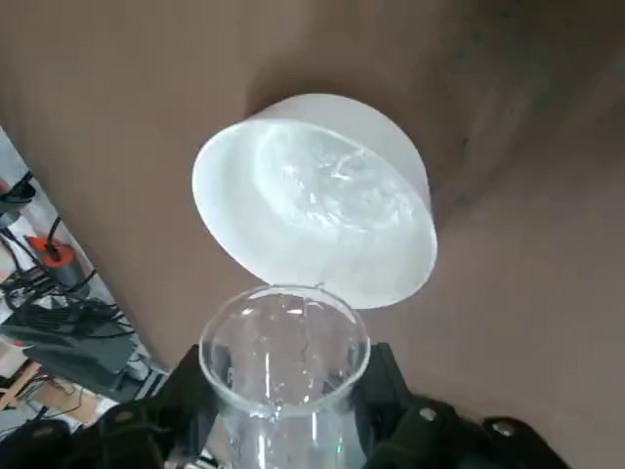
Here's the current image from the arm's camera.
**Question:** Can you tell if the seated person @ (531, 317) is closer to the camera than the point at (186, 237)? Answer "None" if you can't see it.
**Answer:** None

